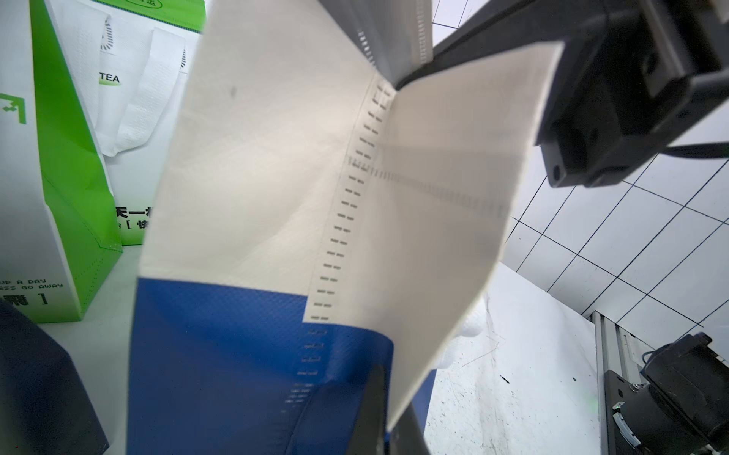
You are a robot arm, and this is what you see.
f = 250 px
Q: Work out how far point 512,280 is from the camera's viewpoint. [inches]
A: 22.2 inches.
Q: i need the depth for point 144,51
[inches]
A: 9.7 inches.
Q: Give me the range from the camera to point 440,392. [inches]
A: 11.7 inches.
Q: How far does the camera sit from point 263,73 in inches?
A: 2.4 inches.
